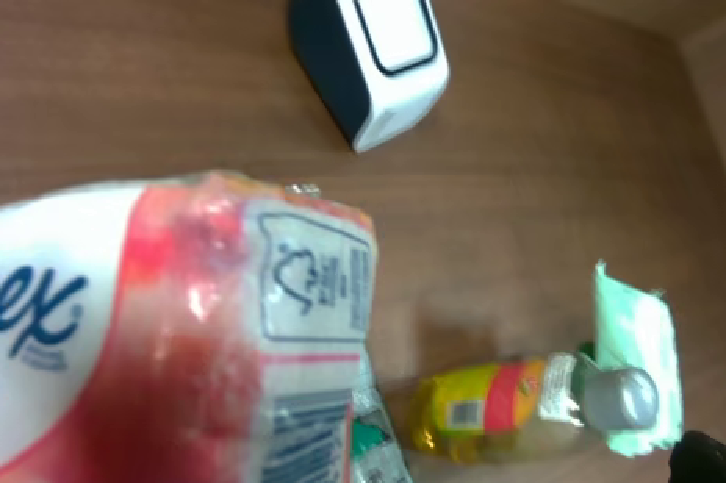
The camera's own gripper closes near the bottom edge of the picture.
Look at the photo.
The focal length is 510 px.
Do you know how far the fingertips are from the pale green plastic packet at 634,325? 0.293 m.
